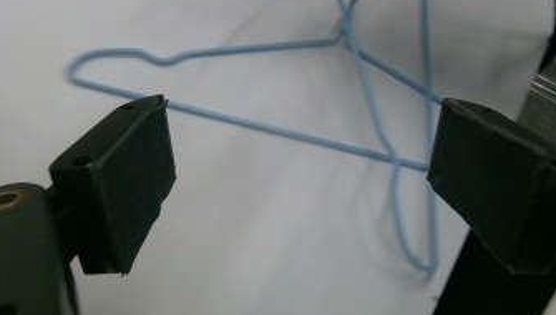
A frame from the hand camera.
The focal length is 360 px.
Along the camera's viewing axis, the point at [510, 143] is 3.0 inches out.
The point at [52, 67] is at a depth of 10.6 inches.
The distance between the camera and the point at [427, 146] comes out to 10.6 inches.
